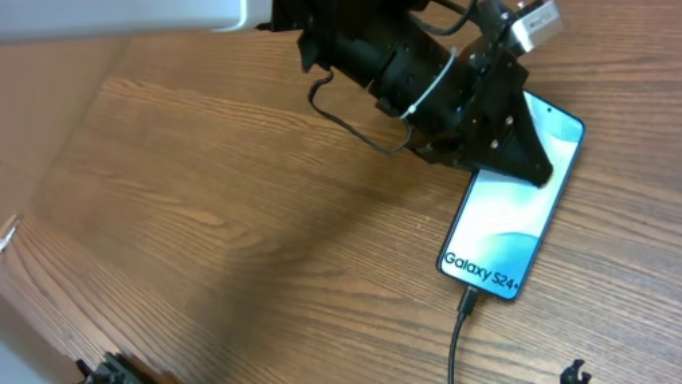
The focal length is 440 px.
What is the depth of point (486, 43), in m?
0.314
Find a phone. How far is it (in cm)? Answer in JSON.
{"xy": [497, 232], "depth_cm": 36.0}
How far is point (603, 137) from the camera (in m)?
0.378
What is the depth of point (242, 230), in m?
0.525
